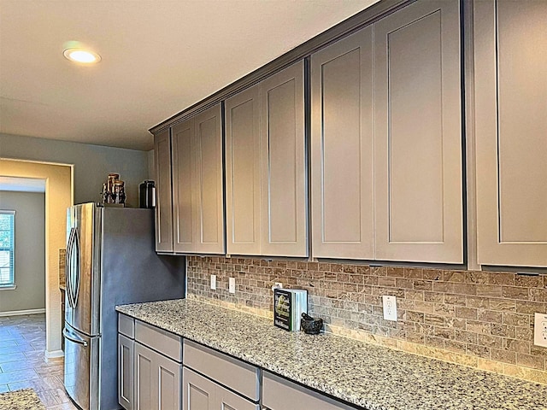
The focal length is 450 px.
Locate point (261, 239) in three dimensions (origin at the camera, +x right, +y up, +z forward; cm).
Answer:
(-7, -20, 261)

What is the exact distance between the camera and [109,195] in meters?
3.96

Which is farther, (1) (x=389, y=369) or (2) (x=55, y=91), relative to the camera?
(2) (x=55, y=91)

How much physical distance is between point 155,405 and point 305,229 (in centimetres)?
172

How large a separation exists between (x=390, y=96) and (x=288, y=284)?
58.2 inches

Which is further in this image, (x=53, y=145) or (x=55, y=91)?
(x=53, y=145)

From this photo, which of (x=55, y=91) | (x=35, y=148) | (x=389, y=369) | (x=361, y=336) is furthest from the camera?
(x=35, y=148)

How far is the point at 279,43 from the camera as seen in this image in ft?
7.34

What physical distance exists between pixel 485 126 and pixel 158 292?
3094mm

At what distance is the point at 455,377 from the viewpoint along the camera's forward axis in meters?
1.71

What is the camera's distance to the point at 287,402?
189 cm

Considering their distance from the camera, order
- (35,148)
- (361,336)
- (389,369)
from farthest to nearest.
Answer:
1. (35,148)
2. (361,336)
3. (389,369)

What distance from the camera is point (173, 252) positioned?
3.60m

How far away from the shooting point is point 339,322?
247cm

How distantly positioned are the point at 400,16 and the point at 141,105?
2078mm

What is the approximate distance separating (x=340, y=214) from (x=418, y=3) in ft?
3.00

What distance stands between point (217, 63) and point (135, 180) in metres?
2.69

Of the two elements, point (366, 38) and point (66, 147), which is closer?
point (366, 38)

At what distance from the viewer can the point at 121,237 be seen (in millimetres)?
3666

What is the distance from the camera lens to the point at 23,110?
3.34m

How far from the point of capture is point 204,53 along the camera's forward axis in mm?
2350

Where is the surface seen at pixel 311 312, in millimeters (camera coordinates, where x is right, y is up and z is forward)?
(225, -636, 2668)

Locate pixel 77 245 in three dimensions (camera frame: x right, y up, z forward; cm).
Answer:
(-165, -34, 378)
